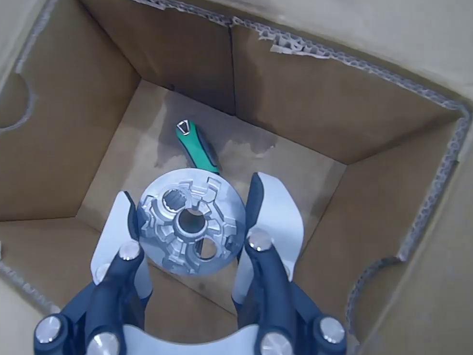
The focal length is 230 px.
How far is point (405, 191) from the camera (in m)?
0.139
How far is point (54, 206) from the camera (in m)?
0.281
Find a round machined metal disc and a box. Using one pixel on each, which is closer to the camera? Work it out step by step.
Round machined metal disc: at (180, 229), depth ≈ 10.4 cm
Box: at (333, 69), depth ≈ 13.6 cm
Comparison: 10.4 < 13.6
Answer: round machined metal disc
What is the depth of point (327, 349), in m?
0.062
